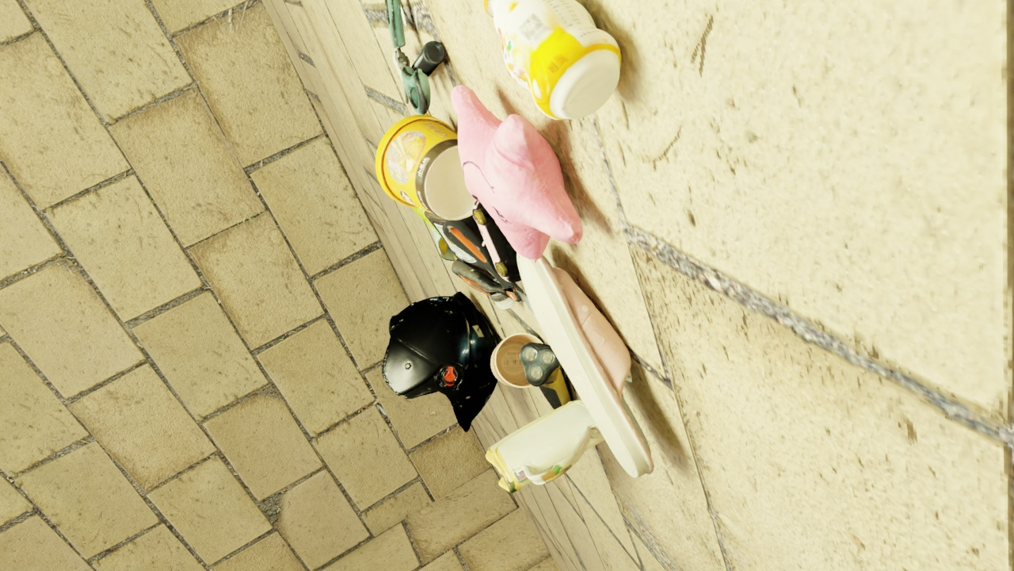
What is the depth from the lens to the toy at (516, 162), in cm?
67.5
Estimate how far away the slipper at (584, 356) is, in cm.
77.2
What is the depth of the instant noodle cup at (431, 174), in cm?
89.7
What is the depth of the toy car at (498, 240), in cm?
85.8
